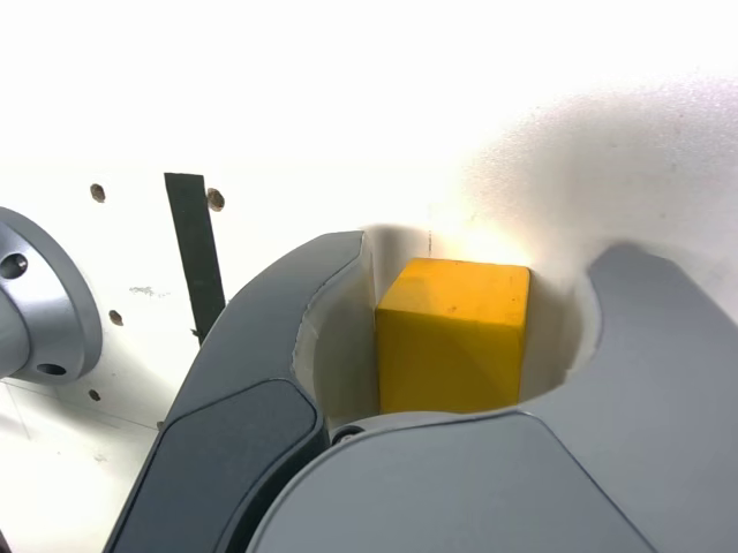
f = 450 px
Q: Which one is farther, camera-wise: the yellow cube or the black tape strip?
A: Between the black tape strip and the yellow cube, the one that lies farther from the camera is the black tape strip.
